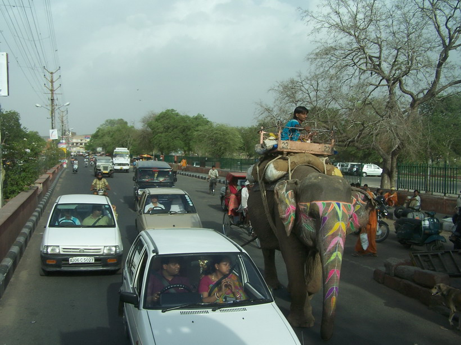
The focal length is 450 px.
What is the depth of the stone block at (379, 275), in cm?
842.2
